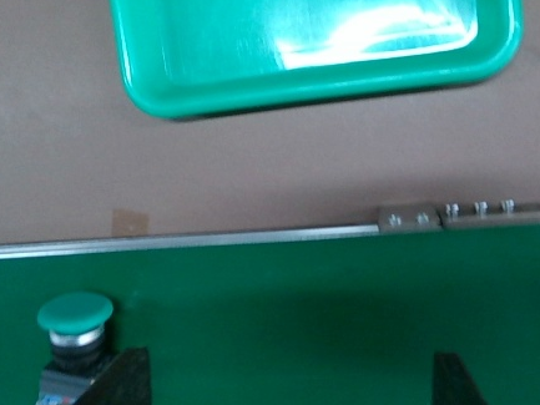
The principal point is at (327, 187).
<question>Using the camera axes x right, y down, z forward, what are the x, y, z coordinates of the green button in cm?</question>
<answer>(-14.6, 7.3, 27.9)</answer>
